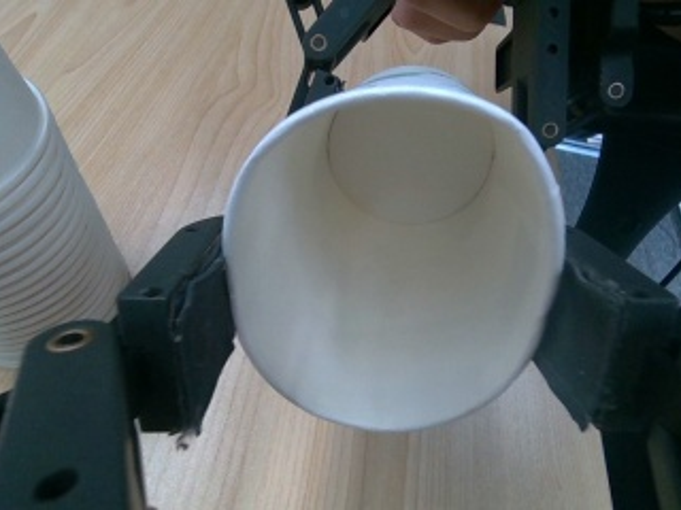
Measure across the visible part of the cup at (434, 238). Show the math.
Actual size ≈ 6.5 cm
Opposite edges: (237, 324), (556, 185)
Size in pixels = √((556 - 237)² + (324 - 185)²) = 348 px
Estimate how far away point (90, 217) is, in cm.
17.6
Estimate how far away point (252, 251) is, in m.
0.096
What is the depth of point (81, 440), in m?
0.053
